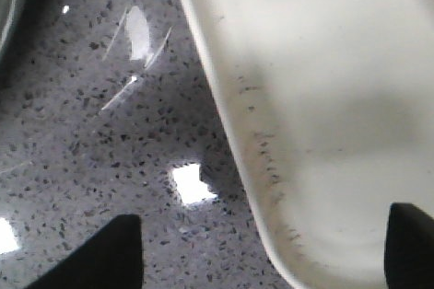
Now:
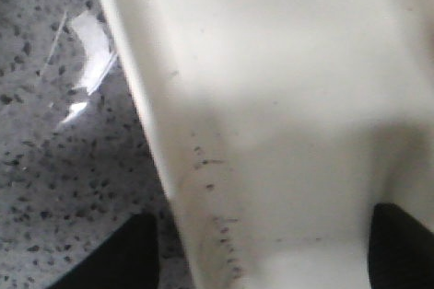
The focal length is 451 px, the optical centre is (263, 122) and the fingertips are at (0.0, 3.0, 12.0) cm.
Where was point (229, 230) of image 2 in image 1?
[267, 144]
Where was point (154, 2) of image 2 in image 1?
out of view
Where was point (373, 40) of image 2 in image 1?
out of view
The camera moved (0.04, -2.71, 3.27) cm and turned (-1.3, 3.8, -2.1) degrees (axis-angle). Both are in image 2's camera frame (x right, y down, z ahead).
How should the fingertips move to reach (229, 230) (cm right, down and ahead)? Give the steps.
Same point in image 1: (267, 144)
Lens distortion: small
Corrected for the turn = (267, 144) rotated by (1.3, -3.8, 2.1) degrees = (236, 133)
Parallax in y = 133 − 230 = -97 px
Pixels from centre = 133 − 122 = 11 px
Depth = (focal length × move down − pixels from centre × move ahead) ÷ parallax = (451 × (-2.71) − 11 × 3.27) ÷ (-97) = (-1222.21 − 35.97) ÷ (-97) = -1258.18 ÷ (-97) = 13.0 cm
Right of the camera = (x − centre x) × depth ÷ focal length = (229 − 263) × 13.0 ÷ 451 = -1.0 cm
Down from the camera = (y − centre y) × depth ÷ focal length = (230 − 122) × 13.0 ÷ 451 = 3.1 cm
Offset = (right, down, depth) − fingertips = (-1.0, 3.1, 13.0) − (0.0, 3.0, 12.0) = (-1.0, 0.1, 1.0) cm
Between the fingers? maybe
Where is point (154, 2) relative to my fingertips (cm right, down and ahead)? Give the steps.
Same point in image 1: out of view, so can't triangulate
Depth by eye ≈ 11.7 cm
Right of the camera = (x − centre x) × depth ÷ focal length = (154 − 263) × 11.7 ÷ 451 = -2.8 cm
Down from the camera = (y − centre y) × depth ÷ focal length = (2 − 122) × 11.7 ÷ 451 = -3.1 cm
Offset = (right, down, depth) − fingertips = (-2.8, -3.1, 11.7) − (0.0, 3.0, 12.0) = (-2.8, -6.1, -0.3) cm
Between the fingers? no
